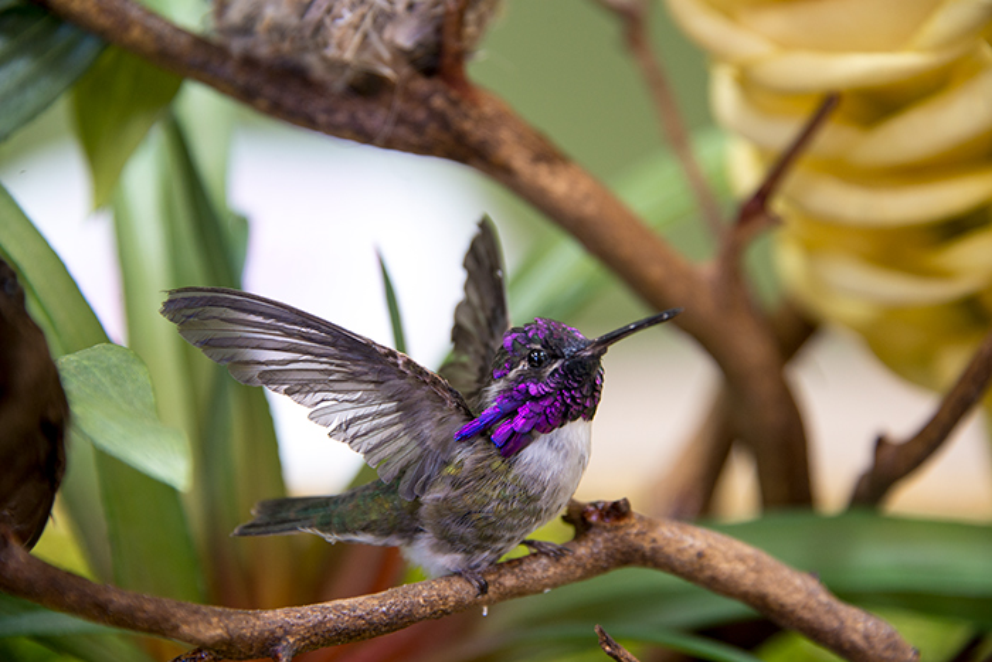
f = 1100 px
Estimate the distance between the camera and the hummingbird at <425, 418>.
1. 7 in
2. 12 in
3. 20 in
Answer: 1. 7 in
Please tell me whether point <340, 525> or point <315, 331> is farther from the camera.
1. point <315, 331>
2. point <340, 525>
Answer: 2. point <340, 525>
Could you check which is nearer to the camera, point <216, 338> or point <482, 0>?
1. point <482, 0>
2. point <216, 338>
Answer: 2. point <216, 338>
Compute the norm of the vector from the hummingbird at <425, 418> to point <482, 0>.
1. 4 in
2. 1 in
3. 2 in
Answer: 1. 4 in
